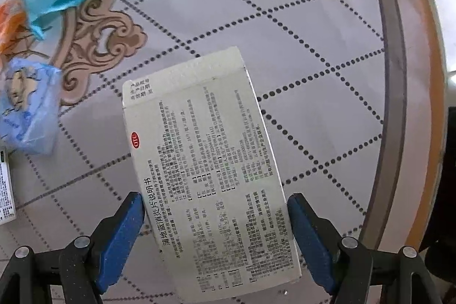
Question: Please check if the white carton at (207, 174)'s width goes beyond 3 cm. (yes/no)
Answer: yes

